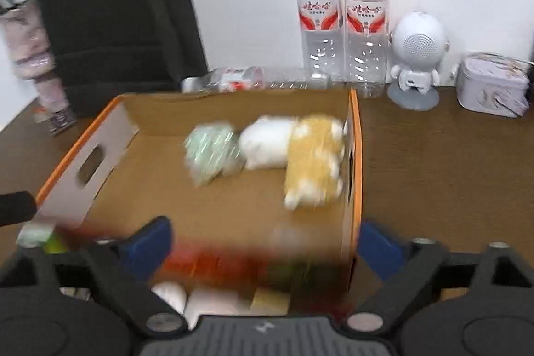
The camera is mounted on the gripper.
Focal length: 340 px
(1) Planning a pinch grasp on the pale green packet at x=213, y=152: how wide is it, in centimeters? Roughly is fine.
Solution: 6 centimeters
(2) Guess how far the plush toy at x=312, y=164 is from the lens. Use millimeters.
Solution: 324 millimeters
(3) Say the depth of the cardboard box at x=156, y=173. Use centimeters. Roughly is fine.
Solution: 42 centimeters
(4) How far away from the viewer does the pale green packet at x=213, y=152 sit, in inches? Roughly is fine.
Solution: 14 inches
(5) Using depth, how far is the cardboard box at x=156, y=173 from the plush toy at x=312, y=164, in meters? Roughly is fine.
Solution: 0.21 meters
